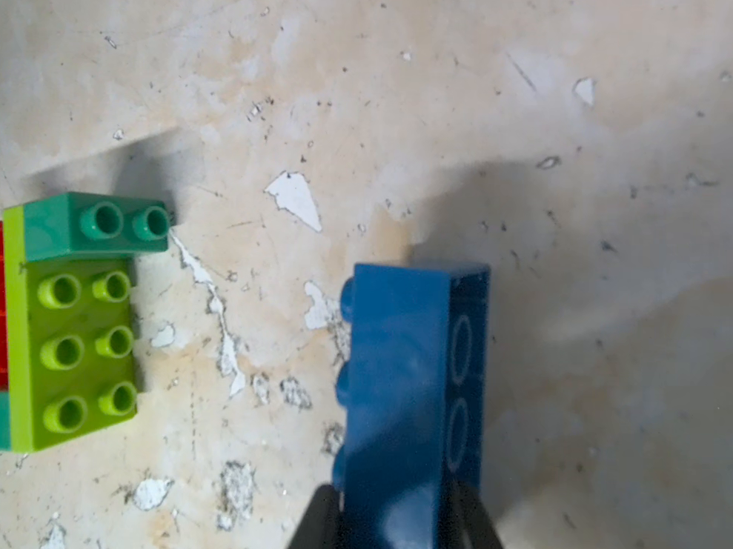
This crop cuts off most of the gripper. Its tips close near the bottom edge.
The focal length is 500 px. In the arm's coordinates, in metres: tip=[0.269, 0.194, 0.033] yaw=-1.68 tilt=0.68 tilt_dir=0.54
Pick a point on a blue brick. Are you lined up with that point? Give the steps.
Blue brick: at (405, 379)
Spot straight below the gripper: (383, 510)
Error right in the picture ≈ 0.008 m
Error up in the picture ≈ 0.026 m
Picture right, in the arm's axes = (cos(yaw), sin(yaw)) = (cos(-1.68), sin(-1.68)) = (-0.109, -0.994)
Picture up, in the arm's axes = (-sin(yaw), cos(yaw)) = (0.994, -0.109)
Move = error right · picture right + error up · picture up = 0.008 · (-0.109, -0.994) + 0.026 · (0.994, -0.109) = (0.025, -0.011) m
New position = tip + move = (0.269, 0.194) + (0.025, -0.011) = (0.294, 0.183) m
Distance to move = √(0.025² + (-0.011)²) = 0.027 m
Lined up (within 0.02 m)? 0.027 ≥ 0.02, so no
